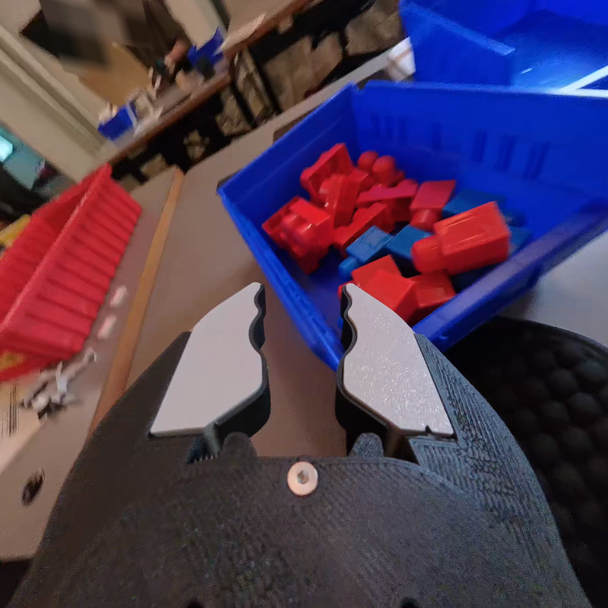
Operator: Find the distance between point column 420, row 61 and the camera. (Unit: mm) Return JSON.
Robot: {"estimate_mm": 377}
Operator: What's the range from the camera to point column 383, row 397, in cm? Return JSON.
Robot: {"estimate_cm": 7}
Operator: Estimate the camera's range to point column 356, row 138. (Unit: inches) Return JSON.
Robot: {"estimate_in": 13}
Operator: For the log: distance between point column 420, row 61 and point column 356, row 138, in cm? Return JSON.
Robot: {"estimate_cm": 17}
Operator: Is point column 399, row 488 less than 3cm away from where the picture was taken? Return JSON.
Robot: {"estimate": false}
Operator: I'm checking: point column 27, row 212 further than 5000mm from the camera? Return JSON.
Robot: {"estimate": false}
